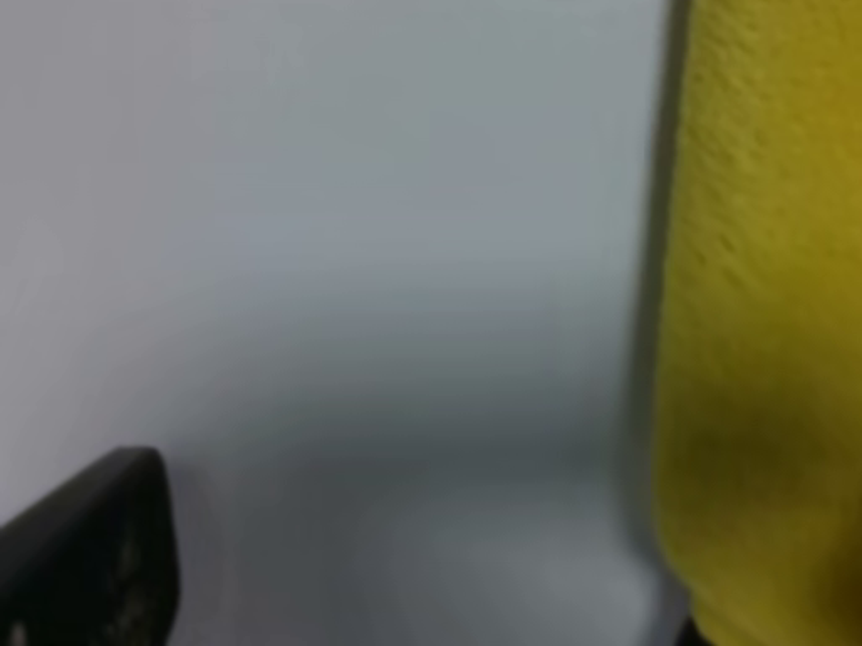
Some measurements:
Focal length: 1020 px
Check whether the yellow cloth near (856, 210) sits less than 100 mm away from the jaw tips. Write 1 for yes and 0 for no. 1
